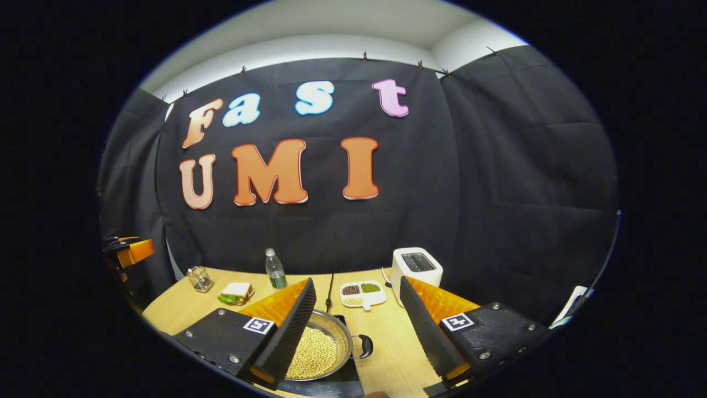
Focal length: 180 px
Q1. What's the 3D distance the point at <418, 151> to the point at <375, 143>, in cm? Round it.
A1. 22 cm

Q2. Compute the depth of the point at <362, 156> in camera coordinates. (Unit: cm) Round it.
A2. 75 cm

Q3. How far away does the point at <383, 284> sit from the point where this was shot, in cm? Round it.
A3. 60 cm

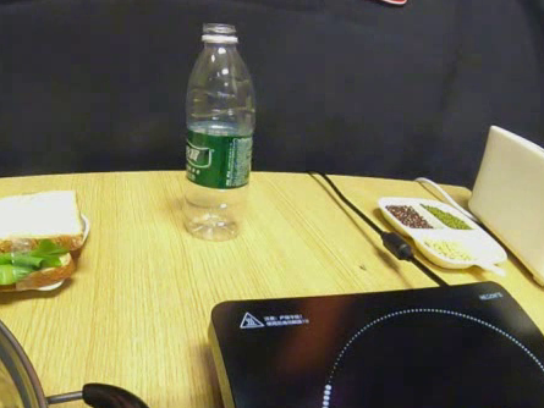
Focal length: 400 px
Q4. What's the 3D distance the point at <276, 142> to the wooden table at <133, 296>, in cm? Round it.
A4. 40 cm

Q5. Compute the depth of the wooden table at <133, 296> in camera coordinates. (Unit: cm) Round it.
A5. 29 cm

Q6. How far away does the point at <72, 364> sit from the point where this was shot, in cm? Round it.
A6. 21 cm

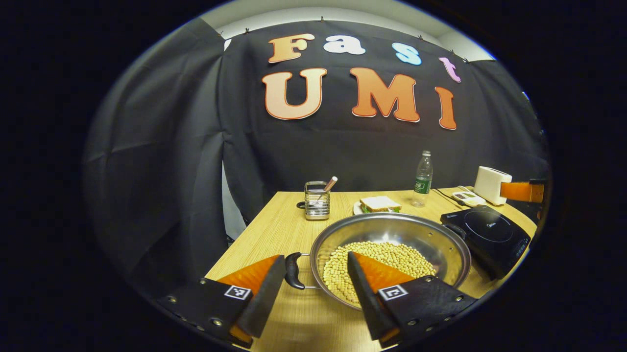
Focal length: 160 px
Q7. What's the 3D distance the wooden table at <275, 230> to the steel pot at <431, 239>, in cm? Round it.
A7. 39 cm

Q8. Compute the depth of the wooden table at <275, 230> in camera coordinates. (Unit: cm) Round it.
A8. 40 cm

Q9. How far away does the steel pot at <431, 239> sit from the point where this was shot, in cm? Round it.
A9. 24 cm

